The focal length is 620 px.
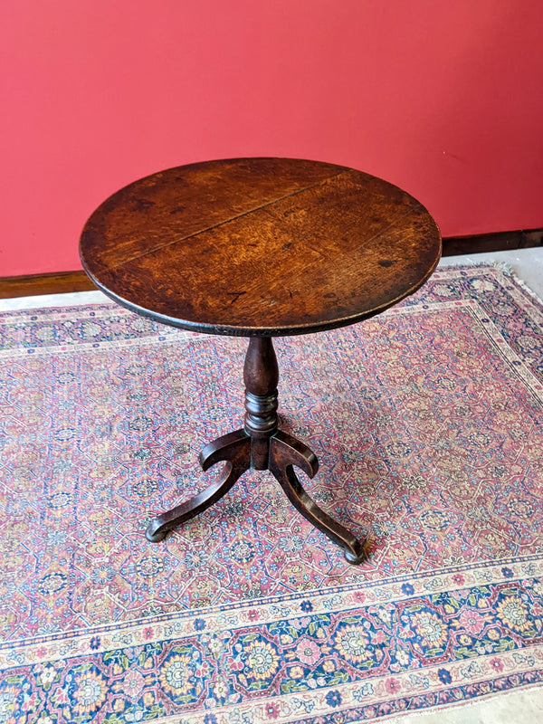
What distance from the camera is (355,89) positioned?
2.81m

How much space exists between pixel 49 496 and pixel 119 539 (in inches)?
12.2

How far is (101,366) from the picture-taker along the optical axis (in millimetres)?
2592

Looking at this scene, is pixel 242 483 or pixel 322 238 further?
pixel 242 483

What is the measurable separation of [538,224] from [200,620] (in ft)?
9.48

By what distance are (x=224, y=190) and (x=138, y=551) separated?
1.13 m

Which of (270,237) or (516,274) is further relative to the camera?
(516,274)

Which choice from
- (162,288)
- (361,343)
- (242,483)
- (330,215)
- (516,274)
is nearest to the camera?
(162,288)

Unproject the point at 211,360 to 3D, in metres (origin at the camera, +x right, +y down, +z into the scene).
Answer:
(-0.26, -0.01, 2.64)

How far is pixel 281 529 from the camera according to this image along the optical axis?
78.1 inches

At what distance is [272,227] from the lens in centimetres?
164

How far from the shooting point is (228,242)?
157cm

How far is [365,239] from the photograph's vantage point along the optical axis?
160 centimetres

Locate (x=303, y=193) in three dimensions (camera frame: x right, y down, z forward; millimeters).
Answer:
(95, -497, 1812)

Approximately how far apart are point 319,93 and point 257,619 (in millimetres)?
2219

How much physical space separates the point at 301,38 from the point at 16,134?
128 cm

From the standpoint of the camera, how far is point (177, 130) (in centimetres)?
273

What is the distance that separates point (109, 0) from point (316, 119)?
3.27 ft

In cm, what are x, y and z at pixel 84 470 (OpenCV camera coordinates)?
(-65, 38, 216)

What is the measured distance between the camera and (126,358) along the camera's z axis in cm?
263

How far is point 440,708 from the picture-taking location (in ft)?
5.16

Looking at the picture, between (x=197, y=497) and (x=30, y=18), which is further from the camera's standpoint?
(x=30, y=18)

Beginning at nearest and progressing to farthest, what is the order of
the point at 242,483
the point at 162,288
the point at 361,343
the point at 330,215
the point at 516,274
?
the point at 162,288 < the point at 330,215 < the point at 242,483 < the point at 361,343 < the point at 516,274
